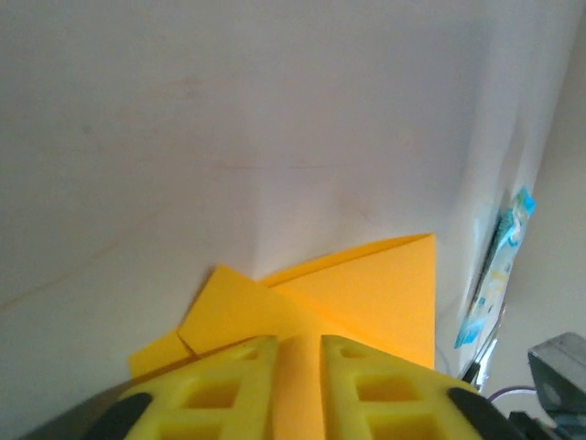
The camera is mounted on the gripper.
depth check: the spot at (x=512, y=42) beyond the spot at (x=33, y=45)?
yep
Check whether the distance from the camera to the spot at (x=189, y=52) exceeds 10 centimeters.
nope
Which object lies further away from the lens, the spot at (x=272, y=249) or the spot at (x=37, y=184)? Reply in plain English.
Given the spot at (x=272, y=249) and the spot at (x=37, y=184), the farther one from the lens is the spot at (x=272, y=249).
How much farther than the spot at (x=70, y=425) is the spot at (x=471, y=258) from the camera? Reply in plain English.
In this image, the spot at (x=471, y=258) is behind the spot at (x=70, y=425) by roughly 24.1 centimeters.
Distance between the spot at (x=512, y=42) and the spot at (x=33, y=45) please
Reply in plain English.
The estimated distance from the spot at (x=33, y=45) to the spot at (x=512, y=42) is 28.3 centimeters.
